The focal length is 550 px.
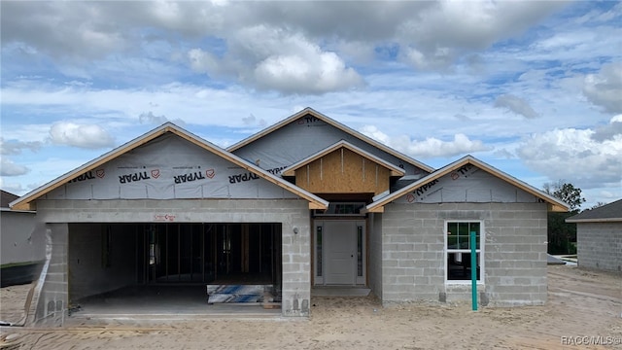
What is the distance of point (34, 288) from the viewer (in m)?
12.7

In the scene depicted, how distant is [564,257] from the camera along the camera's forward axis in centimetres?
3906

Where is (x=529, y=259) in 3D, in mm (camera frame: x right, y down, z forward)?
(5744, 2213, 14430)

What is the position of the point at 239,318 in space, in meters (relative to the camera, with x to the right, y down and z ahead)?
(-1.68, 3.38, 12.91)

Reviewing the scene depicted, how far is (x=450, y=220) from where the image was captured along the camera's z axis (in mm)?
14438

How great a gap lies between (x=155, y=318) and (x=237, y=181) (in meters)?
3.74

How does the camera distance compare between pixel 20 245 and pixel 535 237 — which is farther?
pixel 20 245

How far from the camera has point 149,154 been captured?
13.1 meters

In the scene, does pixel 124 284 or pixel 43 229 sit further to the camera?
pixel 124 284

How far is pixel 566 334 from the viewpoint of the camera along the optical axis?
11.6 m

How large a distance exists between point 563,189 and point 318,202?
50011mm

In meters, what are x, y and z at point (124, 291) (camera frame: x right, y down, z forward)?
(-5.83, 3.64, 17.16)

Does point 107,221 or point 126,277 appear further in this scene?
point 126,277

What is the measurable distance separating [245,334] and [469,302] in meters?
6.22

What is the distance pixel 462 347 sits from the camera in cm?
1061

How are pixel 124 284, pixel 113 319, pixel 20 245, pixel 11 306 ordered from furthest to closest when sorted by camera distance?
pixel 20 245, pixel 124 284, pixel 11 306, pixel 113 319

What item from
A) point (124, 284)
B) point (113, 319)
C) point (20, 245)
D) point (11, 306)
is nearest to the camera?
point (113, 319)

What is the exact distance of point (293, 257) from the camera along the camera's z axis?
13.0 meters

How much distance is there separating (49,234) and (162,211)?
276 cm

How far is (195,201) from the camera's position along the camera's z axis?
1304 centimetres

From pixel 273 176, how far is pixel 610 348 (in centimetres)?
772

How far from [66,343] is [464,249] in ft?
31.8

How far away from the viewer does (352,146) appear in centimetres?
1617
